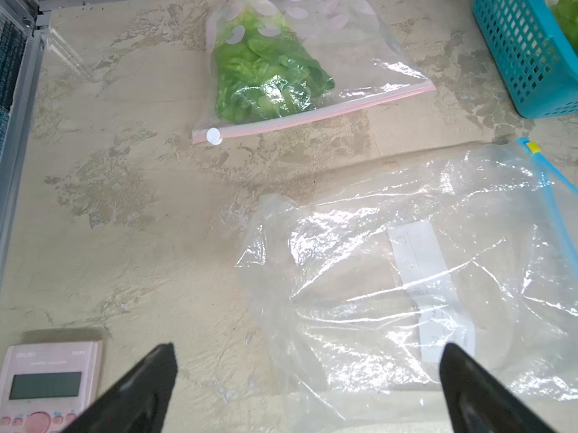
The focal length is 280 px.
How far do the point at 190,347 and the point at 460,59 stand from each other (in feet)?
1.56

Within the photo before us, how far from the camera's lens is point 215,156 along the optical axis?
0.34 metres

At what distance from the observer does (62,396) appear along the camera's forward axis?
27.2 centimetres

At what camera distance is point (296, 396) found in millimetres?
274

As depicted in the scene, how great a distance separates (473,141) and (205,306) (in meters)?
0.36

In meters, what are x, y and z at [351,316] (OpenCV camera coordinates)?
(0.064, 0.094, 0.287)

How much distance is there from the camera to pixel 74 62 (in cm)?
39.5

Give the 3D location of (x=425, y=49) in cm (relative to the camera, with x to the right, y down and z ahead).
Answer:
(19.4, -22.3, 37.3)

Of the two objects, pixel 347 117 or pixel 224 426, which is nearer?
pixel 224 426

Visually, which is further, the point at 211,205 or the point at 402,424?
the point at 211,205

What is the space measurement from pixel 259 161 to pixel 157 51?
8.70 inches

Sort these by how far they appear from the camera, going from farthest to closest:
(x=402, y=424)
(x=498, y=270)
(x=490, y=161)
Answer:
(x=490, y=161), (x=498, y=270), (x=402, y=424)

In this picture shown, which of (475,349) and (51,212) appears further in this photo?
(51,212)

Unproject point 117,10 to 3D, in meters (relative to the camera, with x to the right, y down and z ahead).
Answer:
(-0.254, -0.289, 0.418)

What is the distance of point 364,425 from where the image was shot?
10.43 inches

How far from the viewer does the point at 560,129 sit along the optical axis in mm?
330

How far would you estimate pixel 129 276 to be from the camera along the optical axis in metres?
0.31

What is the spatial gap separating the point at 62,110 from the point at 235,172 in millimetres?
244

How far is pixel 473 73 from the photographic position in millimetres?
359

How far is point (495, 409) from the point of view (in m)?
0.07

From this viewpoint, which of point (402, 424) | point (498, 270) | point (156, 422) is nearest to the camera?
point (156, 422)

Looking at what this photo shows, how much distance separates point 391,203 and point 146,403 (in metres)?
0.29

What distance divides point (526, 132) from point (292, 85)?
12.01 inches
